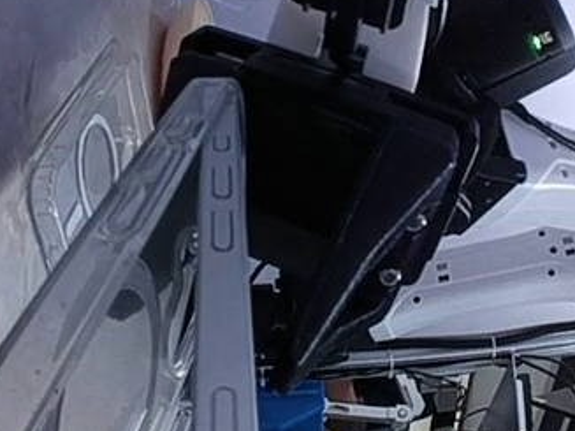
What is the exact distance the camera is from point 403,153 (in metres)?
0.167

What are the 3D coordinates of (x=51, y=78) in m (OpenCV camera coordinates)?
(-0.093, -0.054, 0.230)

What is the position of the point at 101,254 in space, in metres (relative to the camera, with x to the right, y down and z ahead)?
(-0.030, 0.006, 0.096)

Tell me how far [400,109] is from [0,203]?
0.128 meters

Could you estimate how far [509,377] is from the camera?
2.664 ft

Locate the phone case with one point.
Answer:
[111,410]

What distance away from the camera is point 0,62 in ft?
0.610

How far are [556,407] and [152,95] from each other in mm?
745

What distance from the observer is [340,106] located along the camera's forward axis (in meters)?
0.180

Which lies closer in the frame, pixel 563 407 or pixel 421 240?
pixel 421 240

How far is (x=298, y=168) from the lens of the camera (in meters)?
0.194

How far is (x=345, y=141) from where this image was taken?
18.3 cm

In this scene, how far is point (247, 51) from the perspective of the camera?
195 millimetres

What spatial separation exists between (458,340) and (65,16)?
2.342 ft

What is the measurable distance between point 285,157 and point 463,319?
1.238 ft

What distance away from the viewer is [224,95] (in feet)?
0.459

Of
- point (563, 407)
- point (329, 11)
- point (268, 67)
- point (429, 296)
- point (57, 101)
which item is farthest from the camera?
point (563, 407)

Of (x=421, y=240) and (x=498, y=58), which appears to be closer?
(x=421, y=240)
